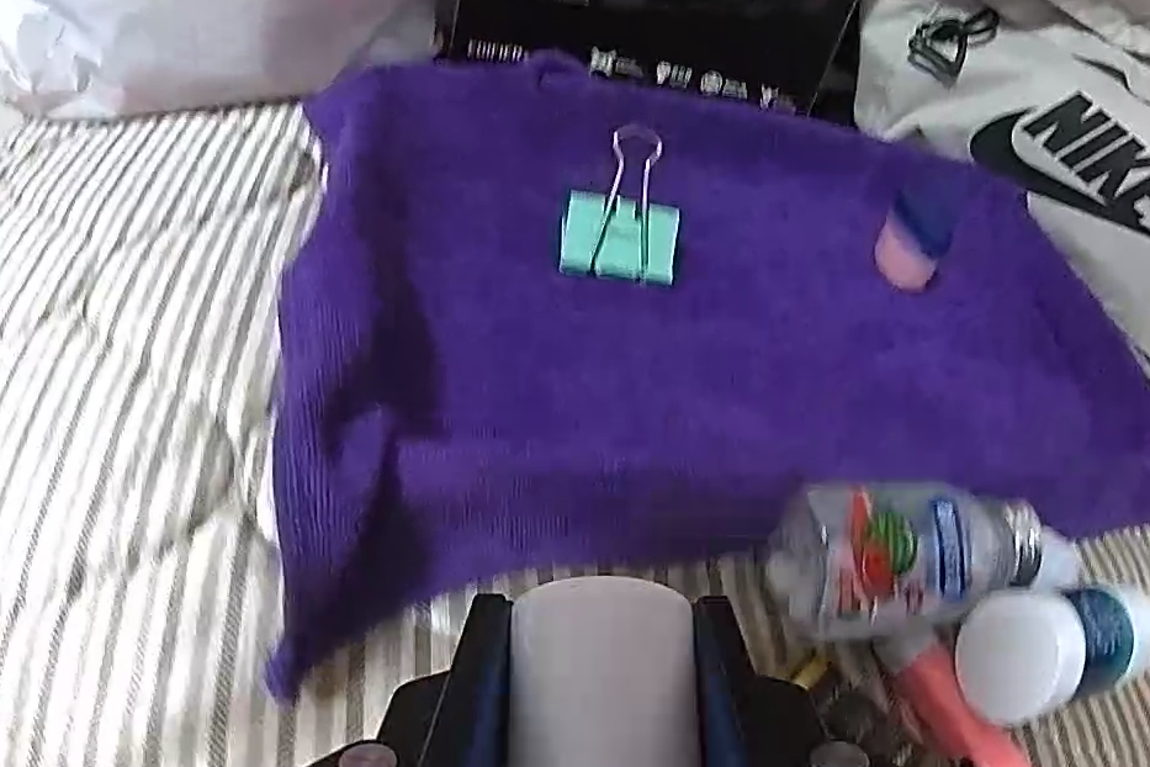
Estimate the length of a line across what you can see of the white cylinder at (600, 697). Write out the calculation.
True span: about 2.5 cm
Endpoints: (509, 702), (695, 693)
Span in the image = sqrt((695 - 509)^2 + (702 - 693)^2) = 186 px
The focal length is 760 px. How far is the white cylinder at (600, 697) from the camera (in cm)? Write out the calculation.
Distance = focal length * true span / span in the image = 760 * 2.5 / 186 = 10.2 cm
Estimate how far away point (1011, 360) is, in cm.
30.3
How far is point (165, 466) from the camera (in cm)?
18.6
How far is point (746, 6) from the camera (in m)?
0.351
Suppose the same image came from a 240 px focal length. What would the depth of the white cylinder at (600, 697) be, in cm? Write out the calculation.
Distance = focal length * true span / span in the image = 240 * 2.5 / 186 = 3.2 cm
